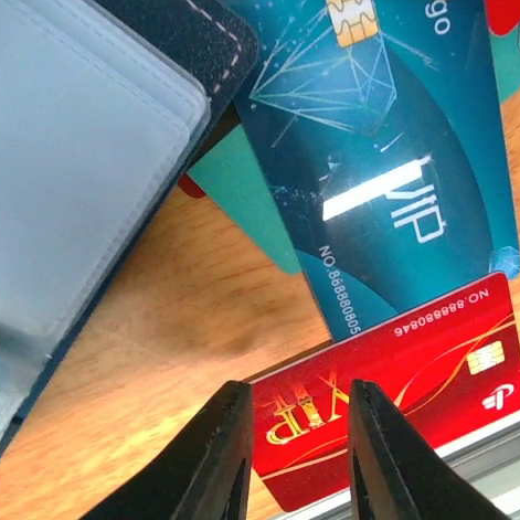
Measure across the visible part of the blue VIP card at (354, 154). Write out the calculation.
True size ≈ 5.6 cm
Endpoints: (262, 169), (502, 132)
Size in pixels = √((502 - 262)² + (169 - 132)²) = 243 px
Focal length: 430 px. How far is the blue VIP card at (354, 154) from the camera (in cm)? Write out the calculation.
Distance = focal length × true size / size in pixels = 430 × 5.6 / 243 = 9.9 cm
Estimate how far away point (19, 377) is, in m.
0.09
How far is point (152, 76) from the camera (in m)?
0.07
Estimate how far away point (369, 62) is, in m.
0.09
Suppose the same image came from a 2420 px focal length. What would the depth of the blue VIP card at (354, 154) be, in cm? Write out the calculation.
Distance = focal length × true size / size in pixels = 2420 × 5.6 / 243 = 55.8 cm
